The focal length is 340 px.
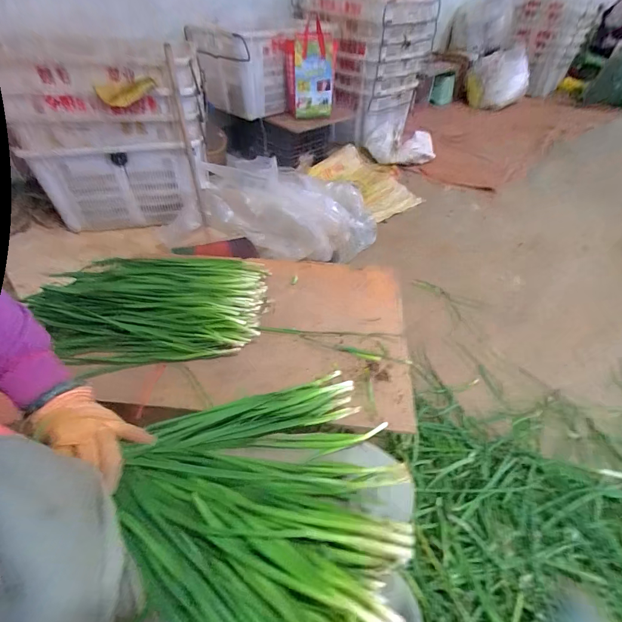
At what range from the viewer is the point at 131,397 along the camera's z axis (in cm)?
53.6

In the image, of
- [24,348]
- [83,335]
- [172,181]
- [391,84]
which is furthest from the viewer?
[391,84]

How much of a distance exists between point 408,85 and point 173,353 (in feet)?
6.964

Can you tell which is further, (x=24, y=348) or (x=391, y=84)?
(x=391, y=84)

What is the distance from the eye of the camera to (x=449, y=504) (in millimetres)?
692

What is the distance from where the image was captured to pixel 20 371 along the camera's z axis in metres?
0.366

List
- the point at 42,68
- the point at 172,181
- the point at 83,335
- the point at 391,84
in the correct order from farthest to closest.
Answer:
the point at 391,84, the point at 172,181, the point at 42,68, the point at 83,335

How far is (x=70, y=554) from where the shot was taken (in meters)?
0.245

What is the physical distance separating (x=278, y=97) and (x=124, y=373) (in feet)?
4.852

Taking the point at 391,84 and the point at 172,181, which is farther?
the point at 391,84

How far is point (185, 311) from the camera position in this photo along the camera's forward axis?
1.984 feet

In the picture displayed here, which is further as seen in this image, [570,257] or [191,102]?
[570,257]

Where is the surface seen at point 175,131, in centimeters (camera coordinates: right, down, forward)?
(-46.7, -61.9, 118.5)

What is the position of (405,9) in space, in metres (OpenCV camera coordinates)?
(0.437, -1.400, 1.597)

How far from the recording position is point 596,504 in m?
0.686

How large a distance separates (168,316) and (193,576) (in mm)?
403

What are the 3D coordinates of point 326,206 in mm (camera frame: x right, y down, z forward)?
(56, -385, 1261)

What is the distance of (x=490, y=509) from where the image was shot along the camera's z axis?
2.262 ft

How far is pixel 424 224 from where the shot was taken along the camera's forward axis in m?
1.592

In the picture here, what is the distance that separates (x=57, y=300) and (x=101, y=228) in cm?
92.4

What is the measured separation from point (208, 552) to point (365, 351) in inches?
15.07

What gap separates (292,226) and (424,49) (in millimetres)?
1491

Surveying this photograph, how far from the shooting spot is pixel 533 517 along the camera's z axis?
27.02 inches
